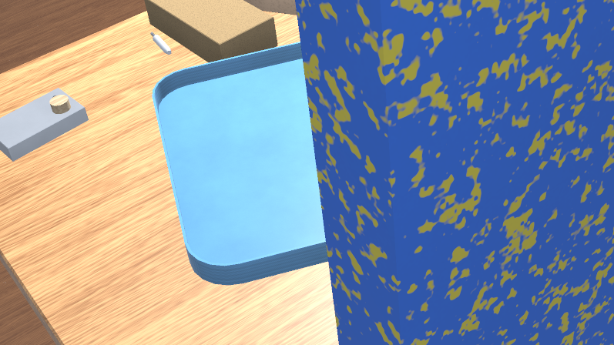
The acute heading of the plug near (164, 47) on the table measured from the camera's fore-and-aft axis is 25 deg.
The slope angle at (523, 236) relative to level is 90 deg.
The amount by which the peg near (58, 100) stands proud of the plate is 0.011 m.
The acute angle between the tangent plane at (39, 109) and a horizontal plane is 0 deg.
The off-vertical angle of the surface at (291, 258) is 0 deg.
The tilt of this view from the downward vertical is 50 deg.
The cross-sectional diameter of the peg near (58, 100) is 0.020 m.
